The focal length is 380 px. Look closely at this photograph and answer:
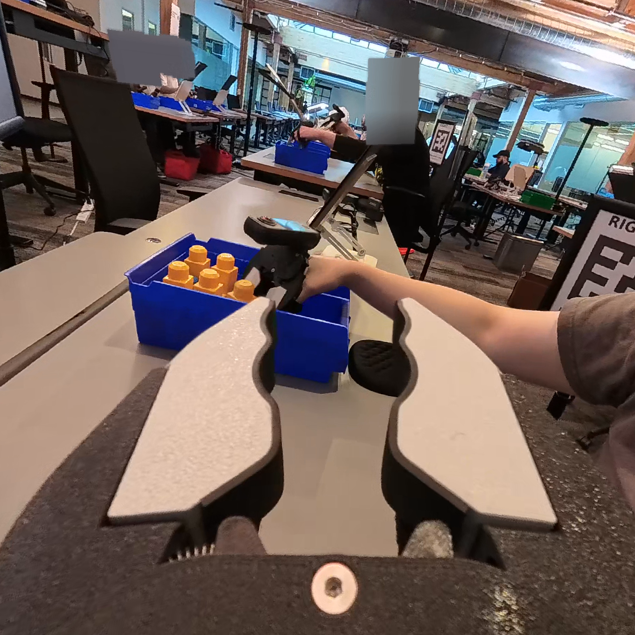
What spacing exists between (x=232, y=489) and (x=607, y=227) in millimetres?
923

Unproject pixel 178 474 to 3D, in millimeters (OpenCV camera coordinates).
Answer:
(-24, 28, 69)

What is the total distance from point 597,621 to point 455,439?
0.032m

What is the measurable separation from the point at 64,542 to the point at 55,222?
3213 mm

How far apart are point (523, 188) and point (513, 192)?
0.233 m

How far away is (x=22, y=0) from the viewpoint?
1865mm

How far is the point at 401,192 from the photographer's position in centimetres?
229.6

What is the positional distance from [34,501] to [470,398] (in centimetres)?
8.5

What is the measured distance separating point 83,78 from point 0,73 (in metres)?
0.475

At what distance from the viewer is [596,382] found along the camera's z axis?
1.322 feet

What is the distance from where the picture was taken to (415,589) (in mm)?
48

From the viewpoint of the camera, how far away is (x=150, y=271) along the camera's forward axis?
524 millimetres

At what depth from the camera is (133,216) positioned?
1.451m

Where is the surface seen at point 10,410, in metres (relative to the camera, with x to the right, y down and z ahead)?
(-0.298, 0.092, 0.387)

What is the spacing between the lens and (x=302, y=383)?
51.9cm

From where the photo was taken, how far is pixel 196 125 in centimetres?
450.7

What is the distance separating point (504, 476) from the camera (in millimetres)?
66

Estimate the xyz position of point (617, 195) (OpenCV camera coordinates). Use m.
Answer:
(2.221, -0.892, 2.641)
